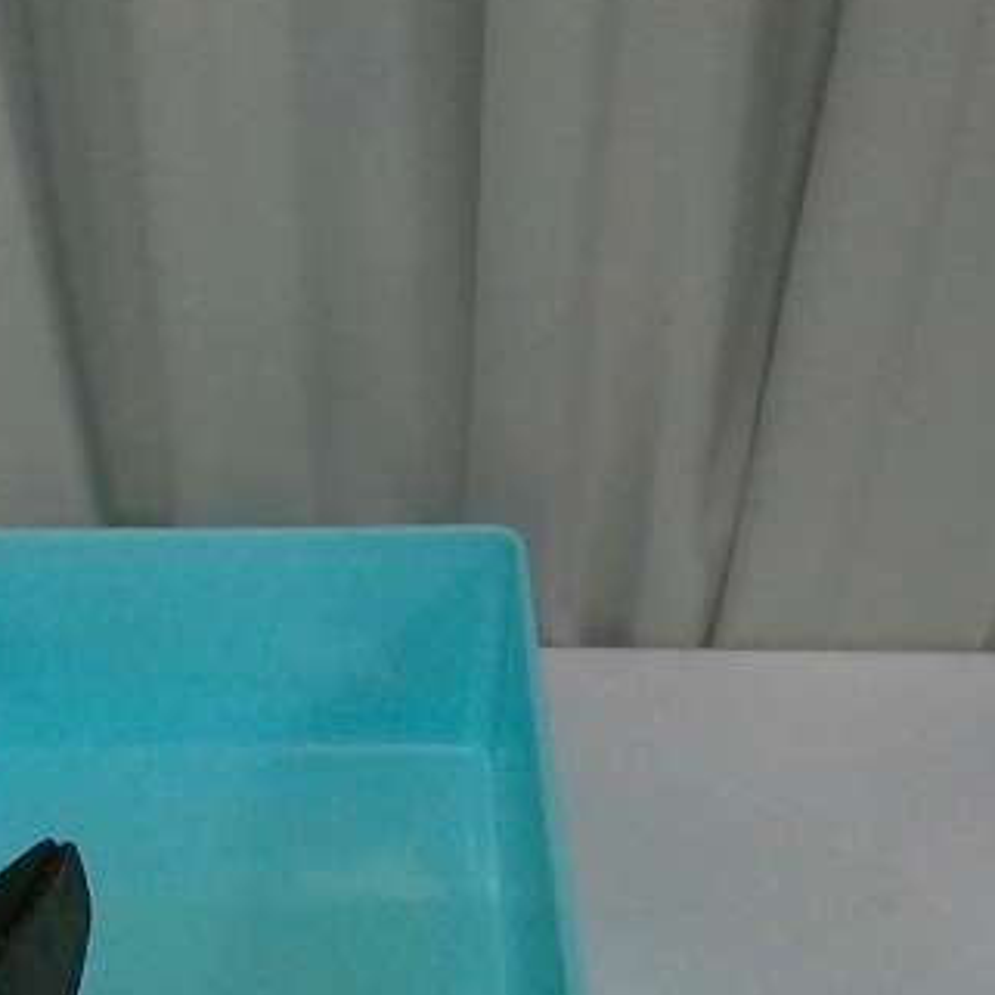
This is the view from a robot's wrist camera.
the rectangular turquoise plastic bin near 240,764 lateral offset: 9.6 centimeters left
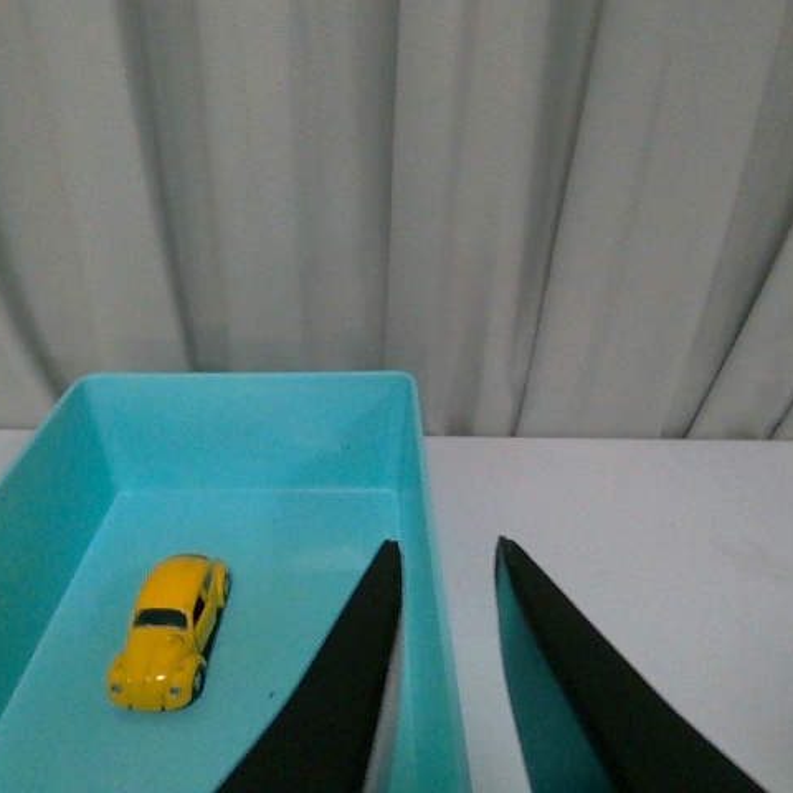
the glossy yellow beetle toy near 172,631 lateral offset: 12.2 centimeters left
